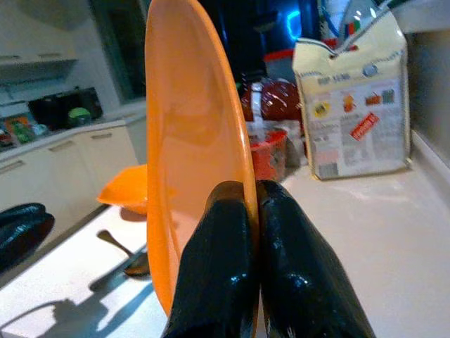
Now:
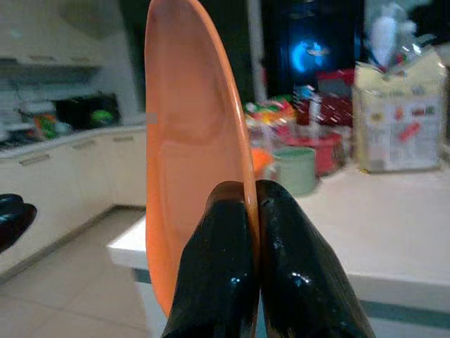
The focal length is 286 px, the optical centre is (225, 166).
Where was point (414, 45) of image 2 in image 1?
[370, 8]
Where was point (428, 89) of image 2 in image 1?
[384, 67]
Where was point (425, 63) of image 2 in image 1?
[381, 31]
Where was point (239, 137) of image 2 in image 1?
moved
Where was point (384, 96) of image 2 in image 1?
[329, 80]
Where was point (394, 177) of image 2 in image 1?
[348, 185]
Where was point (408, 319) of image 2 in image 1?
out of view
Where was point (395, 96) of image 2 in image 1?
[343, 80]
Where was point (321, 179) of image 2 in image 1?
hidden
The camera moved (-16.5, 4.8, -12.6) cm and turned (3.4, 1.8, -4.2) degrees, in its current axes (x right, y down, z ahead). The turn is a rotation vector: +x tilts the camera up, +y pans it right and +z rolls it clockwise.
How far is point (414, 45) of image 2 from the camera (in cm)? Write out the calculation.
Same point in image 1: (370, 8)
Lens distortion: small
Corrected for the turn = (370, 8) rotated by (-3.4, -1.8, 4.2) degrees = (365, 42)
Parallax in x = 365 − 414 = -49 px
Pixels from centre = 365 − 225 = 140 px
Depth = (focal length × move right − pixels from centre × move ahead) / parallax = (286 × (-16.5) − 140 × (-12.6)) / (-49) = (-4719 − (-1764)) / (-49) = -2955 / (-49) = 60.3 cm
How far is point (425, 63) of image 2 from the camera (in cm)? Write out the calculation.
Same point in image 1: (381, 31)
Lens distortion: small
Corrected for the turn = (381, 31) rotated by (-3.4, -1.8, 4.2) degrees = (374, 64)
Parallax in x = 374 − 425 = -51 px
Pixels from centre = 374 − 225 = 149 px
Depth = (focal length × move right − pixels from centre × move ahead) / parallax = (286 × (-16.5) − 149 × (-12.6)) / (-51) = (-4719 − (-1877.4)) / (-51) = -2841.6 / (-51) = 55.7 cm
